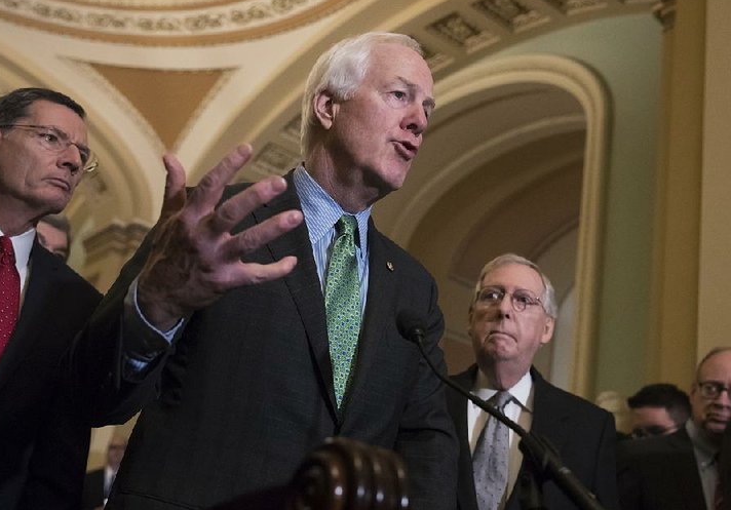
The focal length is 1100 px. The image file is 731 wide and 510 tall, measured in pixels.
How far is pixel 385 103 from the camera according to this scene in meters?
2.26

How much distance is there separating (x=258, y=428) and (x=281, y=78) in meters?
8.43

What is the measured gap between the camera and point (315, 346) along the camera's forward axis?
1.93 metres

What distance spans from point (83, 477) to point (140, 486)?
1.88 feet

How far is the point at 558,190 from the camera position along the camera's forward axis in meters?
10.3

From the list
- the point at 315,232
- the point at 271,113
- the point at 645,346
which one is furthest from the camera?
the point at 271,113

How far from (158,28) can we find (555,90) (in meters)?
4.16

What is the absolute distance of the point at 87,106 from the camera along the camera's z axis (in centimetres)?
1079

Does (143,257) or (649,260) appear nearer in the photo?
(143,257)

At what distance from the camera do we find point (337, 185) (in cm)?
221

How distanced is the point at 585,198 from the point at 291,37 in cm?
357

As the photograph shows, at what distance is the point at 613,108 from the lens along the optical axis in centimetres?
783

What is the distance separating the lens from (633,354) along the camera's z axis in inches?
281

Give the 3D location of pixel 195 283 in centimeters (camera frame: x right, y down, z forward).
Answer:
(-25, 4, 161)

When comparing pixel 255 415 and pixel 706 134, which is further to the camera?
pixel 706 134

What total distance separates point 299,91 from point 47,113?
7.50 m

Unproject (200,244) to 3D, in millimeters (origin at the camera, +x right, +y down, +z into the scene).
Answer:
(-237, -15, 1583)

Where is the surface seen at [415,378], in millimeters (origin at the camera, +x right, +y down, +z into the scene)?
(99, 245, 2193)

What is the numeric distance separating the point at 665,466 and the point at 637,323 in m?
3.78

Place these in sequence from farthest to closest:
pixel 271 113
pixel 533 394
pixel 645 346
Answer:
pixel 271 113
pixel 645 346
pixel 533 394

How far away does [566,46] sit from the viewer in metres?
8.43

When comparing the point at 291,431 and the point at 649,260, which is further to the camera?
the point at 649,260

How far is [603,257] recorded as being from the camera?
7486 mm
